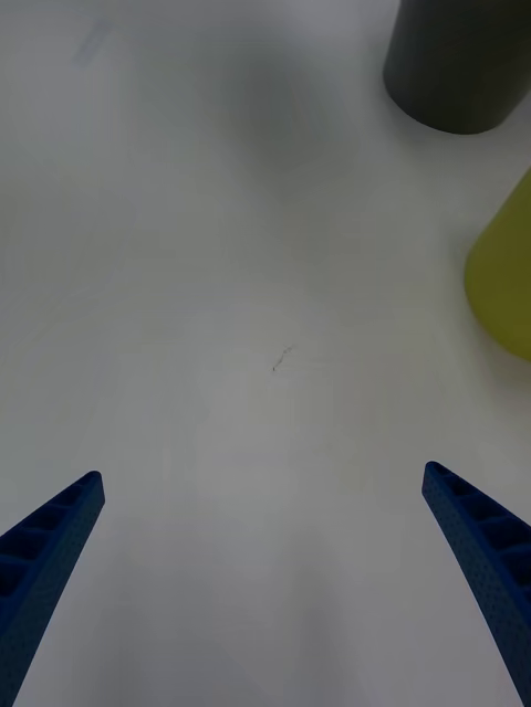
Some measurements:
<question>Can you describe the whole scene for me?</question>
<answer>A mostly bare, pale surface fills the view, with a small dark mark near the middle. Two rounded objects, one dark gray and one yellow-green, are partly visible at the upper right. Two blue gripper fingers reach in from the lower left and lower right corners.</answer>
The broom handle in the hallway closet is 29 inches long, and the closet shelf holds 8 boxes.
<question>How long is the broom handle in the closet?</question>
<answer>The broom handle is 29 inches long.</answer>
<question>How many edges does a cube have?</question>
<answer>A cube has 12 edges.</answer>
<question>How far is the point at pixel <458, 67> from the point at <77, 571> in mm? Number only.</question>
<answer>548</answer>
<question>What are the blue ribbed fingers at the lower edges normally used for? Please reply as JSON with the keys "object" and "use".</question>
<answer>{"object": "blue gripper fingers", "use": "grasping and holding objects"}</answer>
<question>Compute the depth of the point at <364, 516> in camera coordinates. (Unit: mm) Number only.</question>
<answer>317</answer>
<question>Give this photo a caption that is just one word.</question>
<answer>Tabletop</answer>
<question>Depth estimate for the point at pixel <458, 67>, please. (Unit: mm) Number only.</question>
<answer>423</answer>
